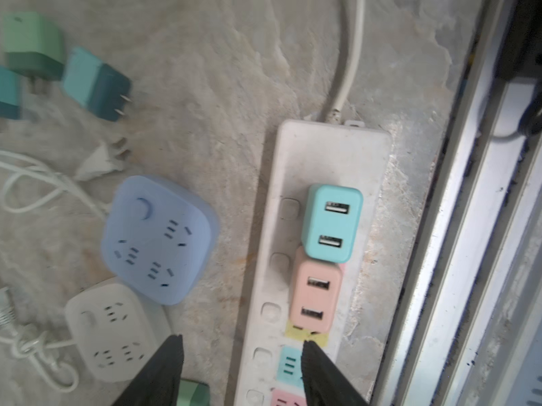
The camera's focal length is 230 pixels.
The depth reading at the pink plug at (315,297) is 136 millimeters.
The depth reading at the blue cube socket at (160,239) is 188 millimeters.
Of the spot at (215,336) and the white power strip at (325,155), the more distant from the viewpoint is the spot at (215,336).
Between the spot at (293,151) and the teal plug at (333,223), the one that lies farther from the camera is the spot at (293,151).
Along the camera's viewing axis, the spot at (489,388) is 206 millimeters out.
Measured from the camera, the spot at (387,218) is 203 millimeters away.
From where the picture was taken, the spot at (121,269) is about 195 millimeters away.
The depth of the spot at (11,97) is 206 millimeters.
